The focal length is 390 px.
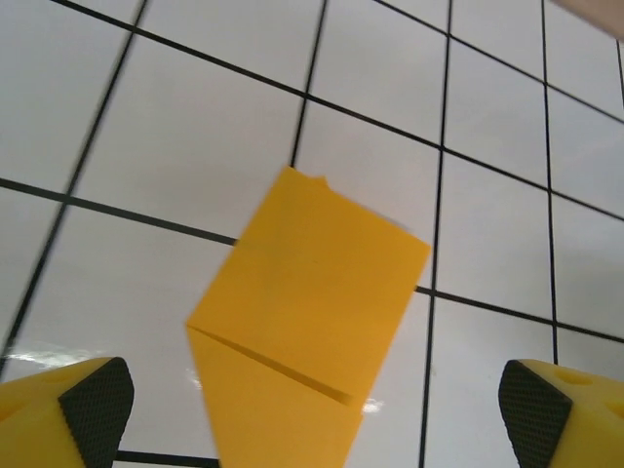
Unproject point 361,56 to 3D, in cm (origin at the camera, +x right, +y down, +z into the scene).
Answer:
(3.4, -12.0, 25.6)

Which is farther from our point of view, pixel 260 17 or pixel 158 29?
pixel 260 17

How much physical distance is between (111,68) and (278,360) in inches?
6.66

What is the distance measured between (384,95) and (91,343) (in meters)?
0.22

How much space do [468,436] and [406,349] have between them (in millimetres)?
61

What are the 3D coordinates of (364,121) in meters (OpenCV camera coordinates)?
(0.034, -0.073, 0.244)

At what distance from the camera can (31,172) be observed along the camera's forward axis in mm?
171

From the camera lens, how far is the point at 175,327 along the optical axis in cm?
17.6

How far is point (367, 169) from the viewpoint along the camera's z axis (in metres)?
0.24

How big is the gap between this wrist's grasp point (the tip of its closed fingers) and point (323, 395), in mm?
107

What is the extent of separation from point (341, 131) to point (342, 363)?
0.442 feet

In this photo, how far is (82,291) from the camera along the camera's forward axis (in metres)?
0.17

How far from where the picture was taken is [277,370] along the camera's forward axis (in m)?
0.19

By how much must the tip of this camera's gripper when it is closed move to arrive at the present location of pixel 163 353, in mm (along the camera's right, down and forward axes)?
(-67, 18, 78)

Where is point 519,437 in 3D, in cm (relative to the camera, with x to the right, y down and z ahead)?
(4.8, 4.6, 8.7)

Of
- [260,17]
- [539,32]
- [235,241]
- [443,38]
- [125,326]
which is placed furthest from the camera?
[539,32]

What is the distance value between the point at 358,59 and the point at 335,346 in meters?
0.18

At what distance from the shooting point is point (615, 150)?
33.4cm

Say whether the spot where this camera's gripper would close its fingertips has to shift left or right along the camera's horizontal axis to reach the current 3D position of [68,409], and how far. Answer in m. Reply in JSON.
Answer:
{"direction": "left", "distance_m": 0.047}

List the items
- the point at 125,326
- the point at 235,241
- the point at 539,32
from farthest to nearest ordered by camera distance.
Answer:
1. the point at 539,32
2. the point at 235,241
3. the point at 125,326

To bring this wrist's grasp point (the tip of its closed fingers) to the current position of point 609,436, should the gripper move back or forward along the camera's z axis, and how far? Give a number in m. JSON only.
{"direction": "back", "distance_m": 0.032}

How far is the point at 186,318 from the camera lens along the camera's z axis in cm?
17.9

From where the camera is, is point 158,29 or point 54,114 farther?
point 158,29

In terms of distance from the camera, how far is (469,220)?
10.02 inches

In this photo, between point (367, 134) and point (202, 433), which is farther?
point (367, 134)

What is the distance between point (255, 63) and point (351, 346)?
170 mm

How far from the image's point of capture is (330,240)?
0.21 metres
